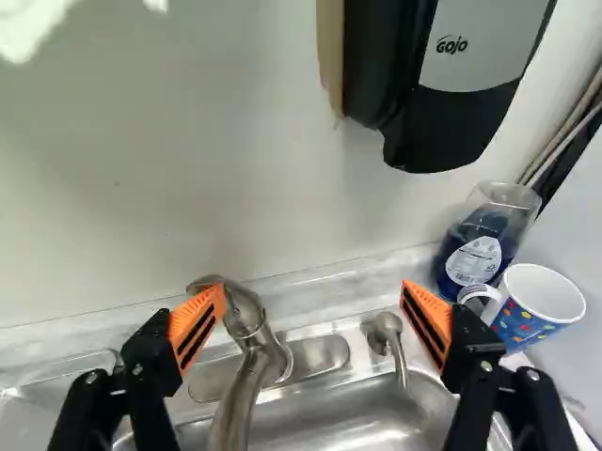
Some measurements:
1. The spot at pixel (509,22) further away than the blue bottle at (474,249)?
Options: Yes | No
No
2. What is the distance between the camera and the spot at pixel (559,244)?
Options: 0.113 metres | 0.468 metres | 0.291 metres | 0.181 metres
0.291 metres
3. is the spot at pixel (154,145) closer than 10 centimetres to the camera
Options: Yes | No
No
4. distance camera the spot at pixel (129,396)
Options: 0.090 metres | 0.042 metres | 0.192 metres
0.090 metres
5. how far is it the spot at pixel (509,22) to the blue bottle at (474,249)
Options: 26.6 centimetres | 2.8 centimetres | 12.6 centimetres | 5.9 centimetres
26.6 centimetres
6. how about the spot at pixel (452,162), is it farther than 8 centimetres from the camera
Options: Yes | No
Yes
